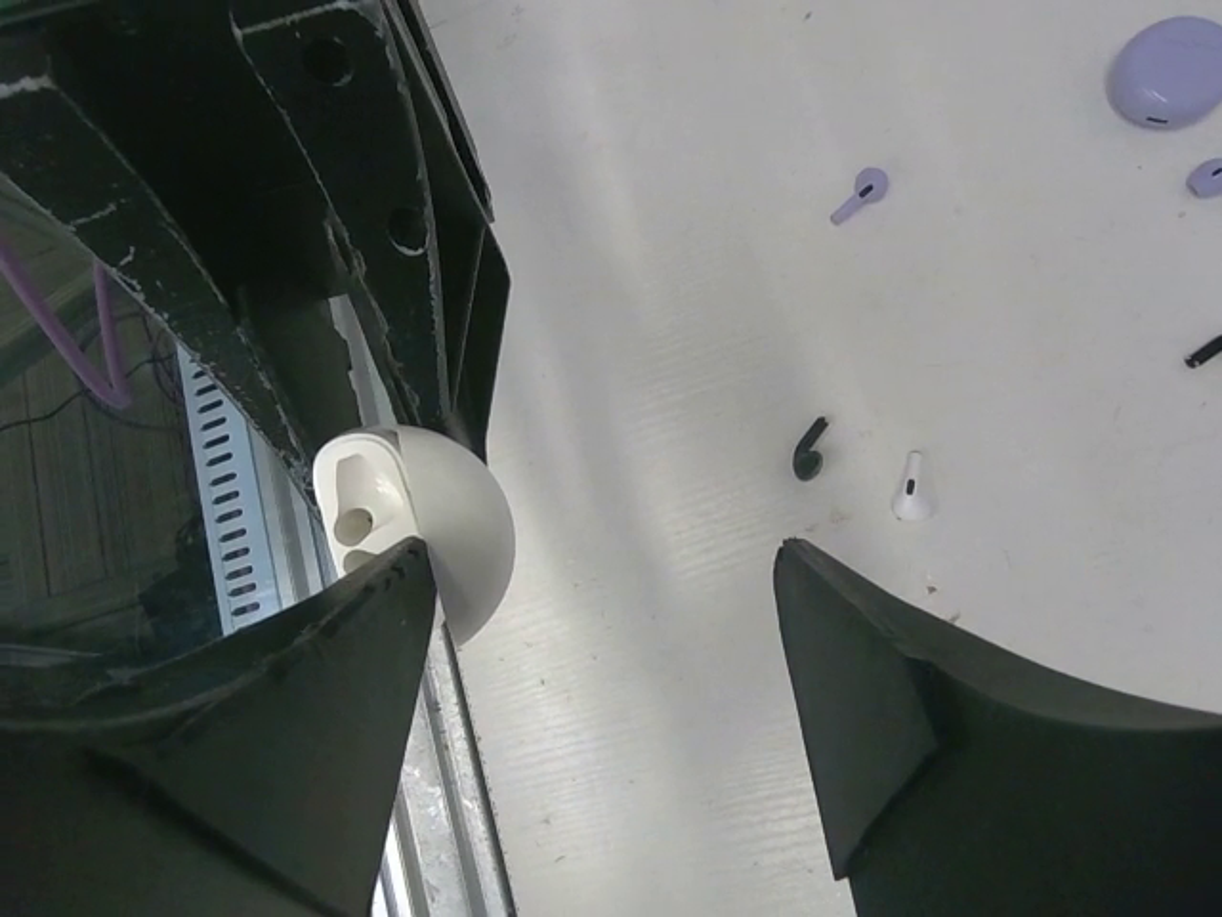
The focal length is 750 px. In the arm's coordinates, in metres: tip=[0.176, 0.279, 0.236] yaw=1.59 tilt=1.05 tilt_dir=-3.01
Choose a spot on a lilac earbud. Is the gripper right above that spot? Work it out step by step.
Lilac earbud: pixel (871, 182)
Going straight down, the gripper lands at: (694, 569)
Gap right in the image: about 0.092 m
Gap up in the image: about 0.190 m
Image right, in the arm's axes = (cos(yaw), sin(yaw)) = (cos(1.59), sin(1.59)) = (-0.019, 1.000)
Image up, in the arm's axes = (-sin(yaw), cos(yaw)) = (-1.000, -0.019)
Move = gap right * image right + gap up * image up = 0.092 * (-0.019, 1.000) + 0.190 * (-1.000, -0.019) = (-0.192, 0.088) m
New position = tip + move = (0.176, 0.279) + (-0.192, 0.088) = (-0.016, 0.367) m
Length of the move = sqrt((-0.192)^2 + 0.088^2) = 0.211 m
Lined up (within 0.02 m)? 0.211 >= 0.02, so no
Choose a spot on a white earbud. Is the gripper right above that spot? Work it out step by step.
White earbud: pixel (913, 495)
Going straight down, the gripper lands at: (694, 569)
Gap right in the image: about 0.103 m
Gap up in the image: about 0.034 m
Image right, in the arm's axes = (cos(yaw), sin(yaw)) = (cos(1.59), sin(1.59)) = (-0.019, 1.000)
Image up, in the arm's axes = (-sin(yaw), cos(yaw)) = (-1.000, -0.019)
Move = gap right * image right + gap up * image up = 0.103 * (-0.019, 1.000) + 0.034 * (-1.000, -0.019) = (-0.036, 0.102) m
New position = tip + move = (0.176, 0.279) + (-0.036, 0.102) = (0.140, 0.381) m
Length of the move = sqrt((-0.036)^2 + 0.102^2) = 0.108 m
Lined up (within 0.02 m)? 0.108 >= 0.02, so no
